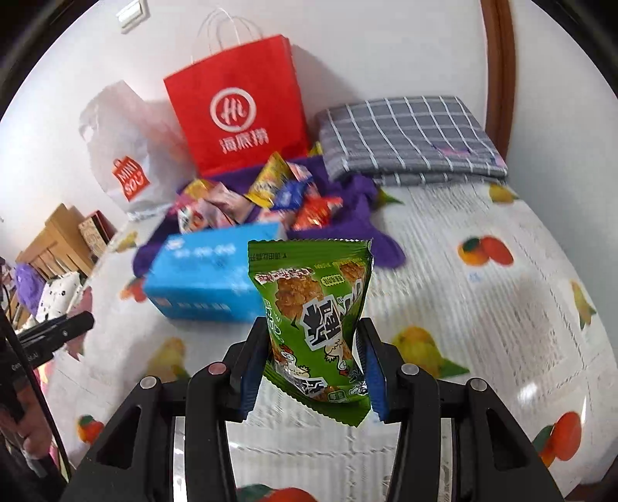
camera to the folded grey checked cloth at (409, 143) longer than camera to the green snack packet at (314, 321)?

yes

does the point at (139, 324) sit closer to the lens than the point at (162, 126) does

yes

Depth ordering question: the point at (331, 268) in front of the point at (496, 317) relative to the camera?

yes

The point at (161, 438) is how far from the camera? A rough figure will do.

Roughly 5 cm.

Find the distance between the point at (471, 191) and the camera. A rough figure will do.

That's 32 cm.

I'd like to know the distance between the green snack packet at (314, 321) and the folded grey checked cloth at (409, 143). A rough figure will do.

approx 38 cm

How far does the point at (336, 359) lie from the point of view of this shot? A rough figure will do.

9 cm, roughly.

In the actual world, the point at (496, 317) is how far from the point at (161, 438)? A rough figure will do.

It's about 26 cm.

